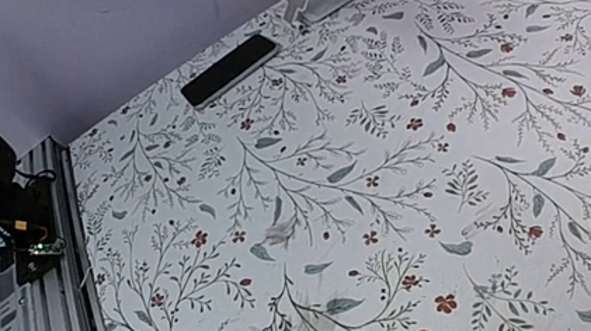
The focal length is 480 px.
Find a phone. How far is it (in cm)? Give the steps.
Pixel: (257, 48)
Opposite edges: (188, 101), (270, 40)
Size in the image = sqrt((270 - 188)**2 + (101 - 40)**2) = 102 px
Actual size ~ 14.7 cm
Depth = focal length * actual size / size in the image = 480 * 14.7 / 102 = 69.2 cm
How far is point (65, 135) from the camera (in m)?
0.814
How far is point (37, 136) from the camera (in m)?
0.793
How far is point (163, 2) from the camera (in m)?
0.776
